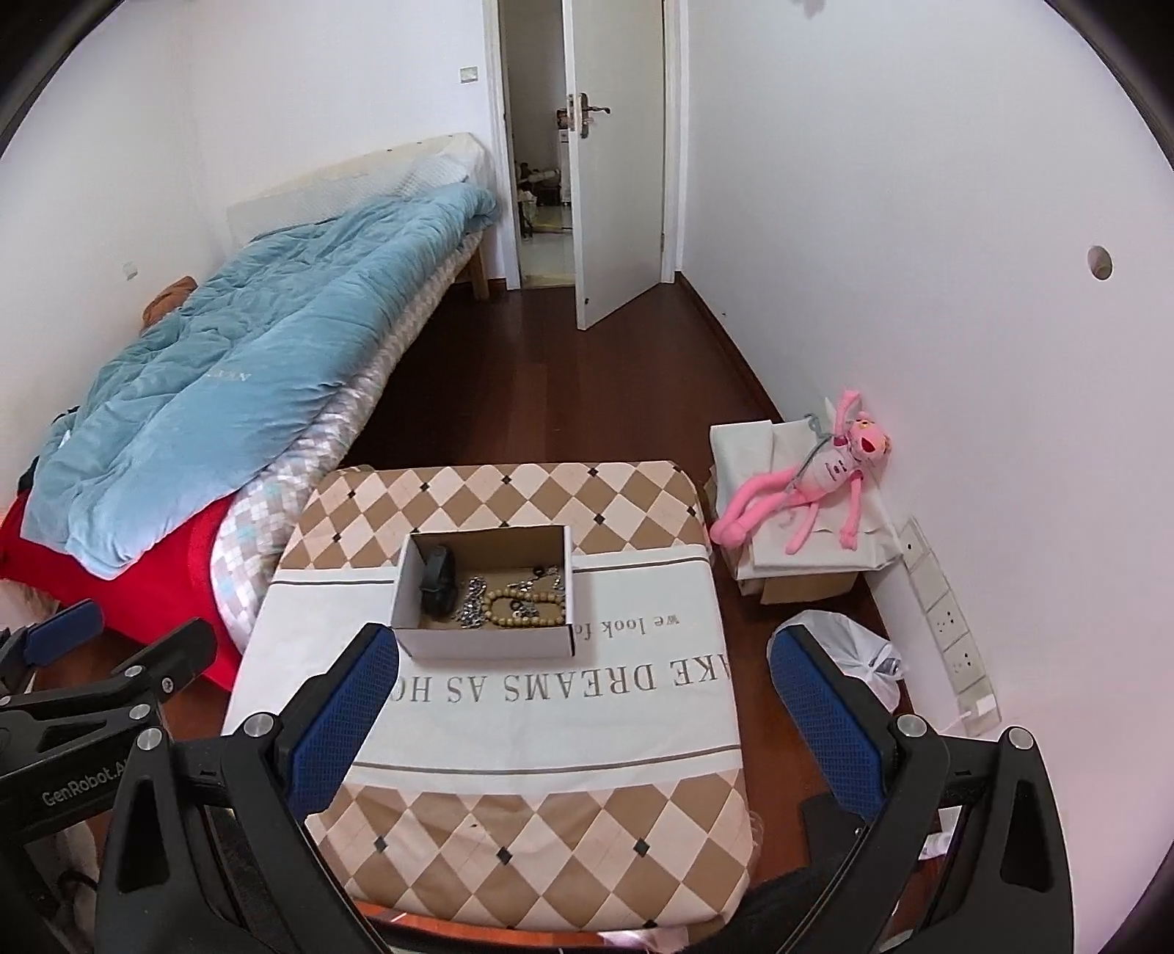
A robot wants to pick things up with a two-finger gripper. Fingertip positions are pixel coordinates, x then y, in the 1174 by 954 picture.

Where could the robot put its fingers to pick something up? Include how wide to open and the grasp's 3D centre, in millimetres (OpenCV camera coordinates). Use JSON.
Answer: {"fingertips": [[391, 578], [462, 582]], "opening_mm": 85, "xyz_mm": [-172, 88, 467]}

